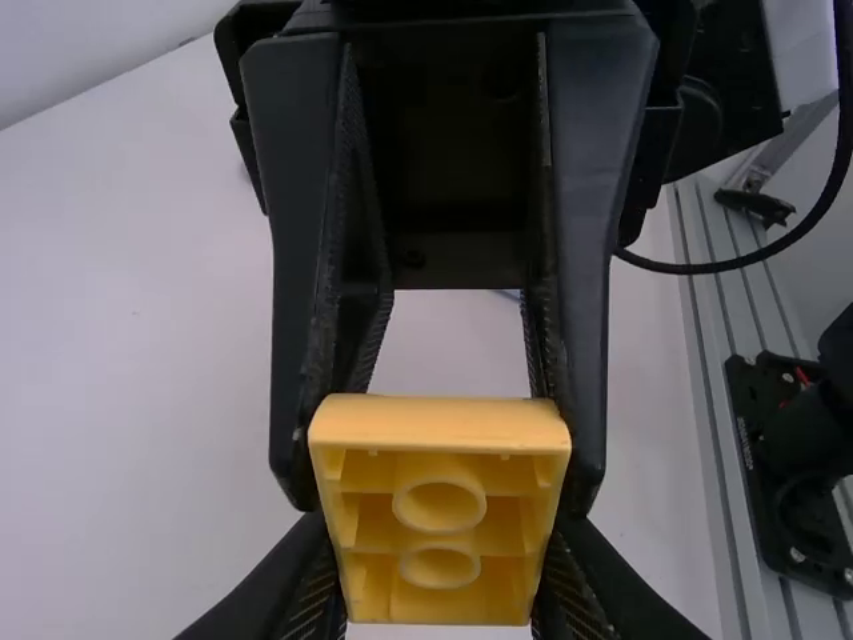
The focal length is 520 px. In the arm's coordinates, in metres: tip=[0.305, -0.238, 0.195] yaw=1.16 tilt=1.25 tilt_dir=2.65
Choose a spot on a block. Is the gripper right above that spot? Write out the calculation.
Block: at (440, 512)
Where the gripper would land: (440, 514)
Offset right in the picture ≈ -0.005 m
Offset up in the picture ≈ -0.009 m
Picture right, in the arm's axes = (cos(yaw), sin(yaw)) = (cos(1.16), sin(1.16)) = (0.399, 0.917)
Picture up, in the arm's axes = (-sin(yaw), cos(yaw)) = (-0.917, 0.399)
Move = offset right × picture right + offset up × picture up = -0.005 × (0.399, 0.917) + (-0.009) × (-0.917, 0.399) = (0.006, -0.008) m
Goal = tip + move = (0.305, -0.238) + (0.006, -0.008) = (0.311, -0.246) m
Distance to move = √(0.006² + (-0.008)²) = 0.010 m
Lined up (within 0.02 m)? 0.010 < 0.02, so yes
